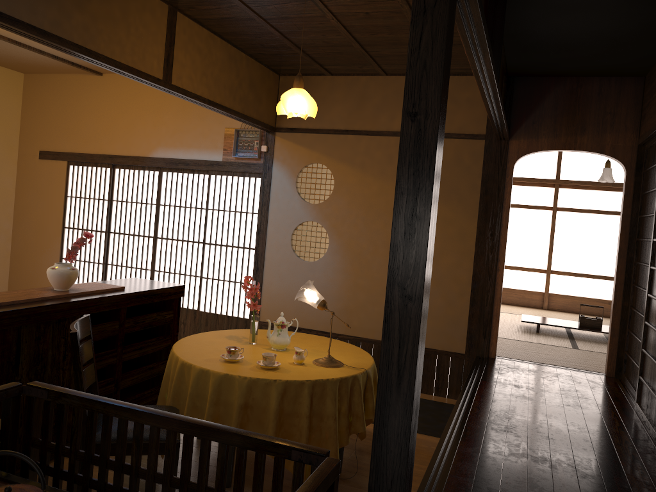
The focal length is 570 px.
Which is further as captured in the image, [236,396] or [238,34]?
[238,34]

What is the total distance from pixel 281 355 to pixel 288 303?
2.30m

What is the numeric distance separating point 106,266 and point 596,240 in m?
10.4

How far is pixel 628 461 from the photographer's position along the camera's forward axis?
304 centimetres

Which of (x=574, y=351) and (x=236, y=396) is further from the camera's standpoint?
(x=574, y=351)

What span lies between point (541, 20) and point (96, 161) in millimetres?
5155

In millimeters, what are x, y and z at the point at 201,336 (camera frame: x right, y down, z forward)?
(-886, 745, 3976)

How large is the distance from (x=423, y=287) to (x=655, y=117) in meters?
3.61

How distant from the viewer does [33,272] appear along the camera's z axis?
7072mm

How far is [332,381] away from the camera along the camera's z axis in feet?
10.5

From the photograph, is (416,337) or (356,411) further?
(356,411)

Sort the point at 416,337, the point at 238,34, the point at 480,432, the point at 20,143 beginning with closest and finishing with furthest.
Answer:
the point at 416,337 → the point at 480,432 → the point at 238,34 → the point at 20,143

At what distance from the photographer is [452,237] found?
5.35 meters

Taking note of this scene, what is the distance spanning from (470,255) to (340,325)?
1.47m

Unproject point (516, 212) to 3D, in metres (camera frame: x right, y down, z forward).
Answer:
(4.35, -0.40, 13.15)

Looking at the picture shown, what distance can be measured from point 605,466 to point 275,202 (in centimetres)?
392

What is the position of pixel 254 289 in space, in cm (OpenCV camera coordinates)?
(-51, 41, 389)

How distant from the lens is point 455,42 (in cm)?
443

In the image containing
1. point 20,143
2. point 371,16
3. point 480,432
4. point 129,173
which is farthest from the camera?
point 20,143

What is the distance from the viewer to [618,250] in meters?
4.88

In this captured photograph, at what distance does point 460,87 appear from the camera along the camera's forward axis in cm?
534

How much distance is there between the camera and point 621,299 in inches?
192

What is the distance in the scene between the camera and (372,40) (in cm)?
455
